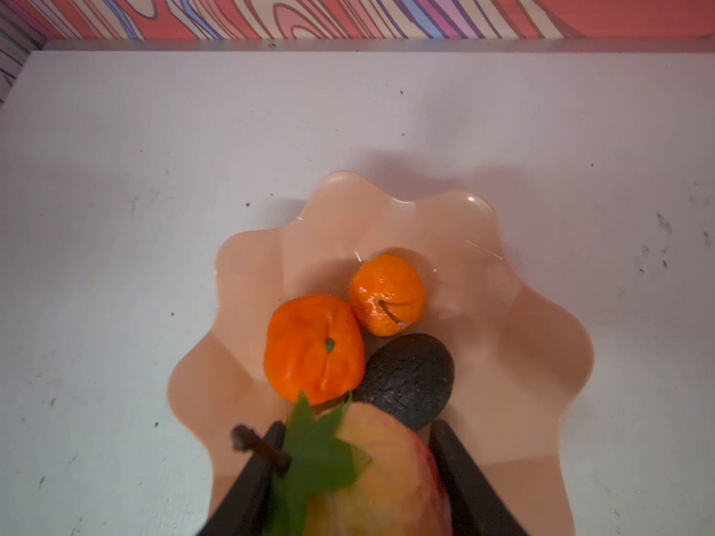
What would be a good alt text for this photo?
A gripper holds a leafy red-and-yellow fruit over a scalloped bowl with other fruit on a white surface.
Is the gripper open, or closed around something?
Closed around something
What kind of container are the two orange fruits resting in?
They are resting in a pale peach bowl with a wavy rim.
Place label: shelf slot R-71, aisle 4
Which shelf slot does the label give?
The label gives shelf slot R-71.
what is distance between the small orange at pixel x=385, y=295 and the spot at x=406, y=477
A string stretched from the small orange at pixel x=385, y=295 to the spot at x=406, y=477 would measure 14.3cm.
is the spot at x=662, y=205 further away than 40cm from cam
no
